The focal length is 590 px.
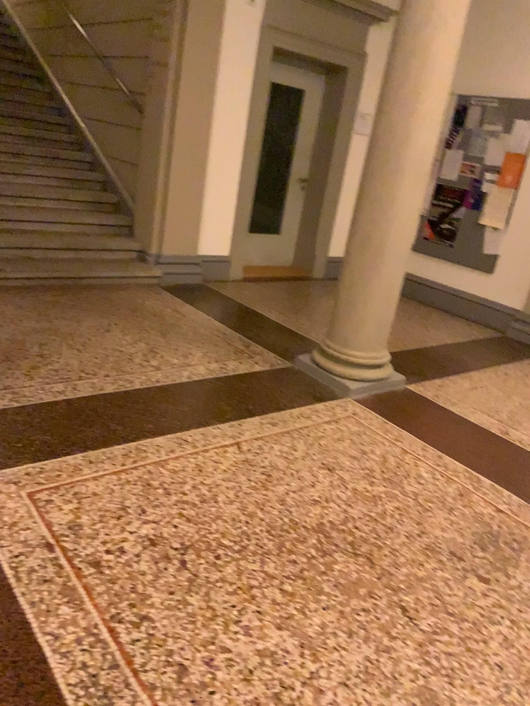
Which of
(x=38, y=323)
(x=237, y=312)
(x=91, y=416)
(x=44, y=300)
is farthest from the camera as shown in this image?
(x=237, y=312)

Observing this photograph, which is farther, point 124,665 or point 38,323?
point 38,323

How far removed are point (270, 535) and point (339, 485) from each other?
1.71 ft

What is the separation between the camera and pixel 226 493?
2408 millimetres

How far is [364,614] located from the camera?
1.90 m

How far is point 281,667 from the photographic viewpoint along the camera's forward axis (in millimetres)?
1655

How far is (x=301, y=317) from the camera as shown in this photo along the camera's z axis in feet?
16.3

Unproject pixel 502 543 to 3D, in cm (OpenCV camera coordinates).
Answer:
(97, 81, 241)

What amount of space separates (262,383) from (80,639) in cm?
206

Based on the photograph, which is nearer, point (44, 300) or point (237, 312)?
point (44, 300)

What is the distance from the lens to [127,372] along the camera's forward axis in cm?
337

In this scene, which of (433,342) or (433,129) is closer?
(433,129)

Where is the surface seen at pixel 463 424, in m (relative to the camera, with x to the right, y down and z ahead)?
(1.18, 0.47, 3.48)

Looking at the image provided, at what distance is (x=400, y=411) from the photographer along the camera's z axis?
11.5ft

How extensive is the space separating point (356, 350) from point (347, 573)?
182cm

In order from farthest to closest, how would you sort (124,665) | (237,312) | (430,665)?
(237,312) > (430,665) > (124,665)

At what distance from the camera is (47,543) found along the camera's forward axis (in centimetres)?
196

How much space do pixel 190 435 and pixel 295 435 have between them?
1.77 feet

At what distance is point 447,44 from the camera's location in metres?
3.11

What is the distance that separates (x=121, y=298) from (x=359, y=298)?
206 cm

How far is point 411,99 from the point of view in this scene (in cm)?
320

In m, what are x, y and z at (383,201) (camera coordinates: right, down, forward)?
(0.69, -0.83, 3.37)

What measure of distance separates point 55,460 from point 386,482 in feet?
4.78
